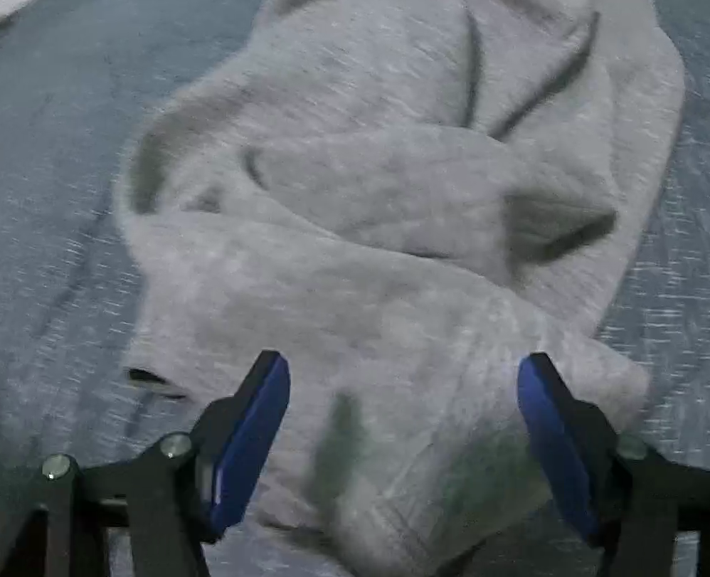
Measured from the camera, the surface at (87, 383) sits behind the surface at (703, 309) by 6.2 cm.
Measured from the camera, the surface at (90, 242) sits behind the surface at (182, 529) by 22.4 cm.
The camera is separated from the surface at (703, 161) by 20.5 cm.
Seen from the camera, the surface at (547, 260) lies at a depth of 18.9 cm.
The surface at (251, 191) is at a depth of 18.7 cm.
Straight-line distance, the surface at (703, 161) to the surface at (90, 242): 43.1 cm.
